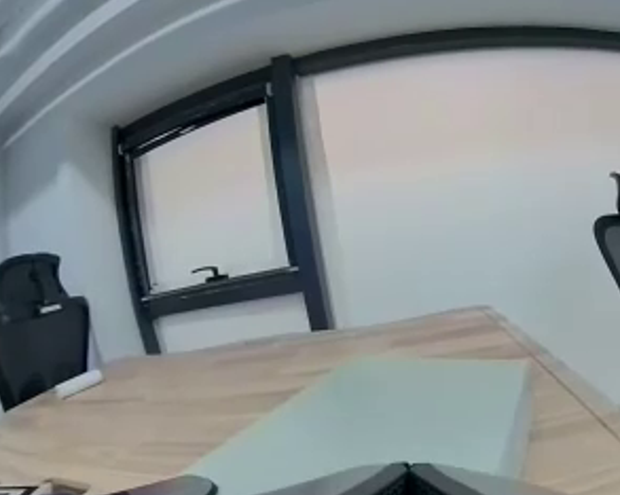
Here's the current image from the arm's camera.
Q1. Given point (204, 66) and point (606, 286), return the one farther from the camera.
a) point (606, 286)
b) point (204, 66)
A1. b) point (204, 66)

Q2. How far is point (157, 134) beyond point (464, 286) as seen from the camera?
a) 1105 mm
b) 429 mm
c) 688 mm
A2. b) 429 mm

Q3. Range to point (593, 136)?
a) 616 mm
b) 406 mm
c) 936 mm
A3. c) 936 mm

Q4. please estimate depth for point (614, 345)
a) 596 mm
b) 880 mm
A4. b) 880 mm

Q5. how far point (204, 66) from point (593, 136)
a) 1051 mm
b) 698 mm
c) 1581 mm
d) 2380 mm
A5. c) 1581 mm

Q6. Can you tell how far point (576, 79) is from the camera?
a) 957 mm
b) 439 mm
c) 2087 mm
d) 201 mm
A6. a) 957 mm

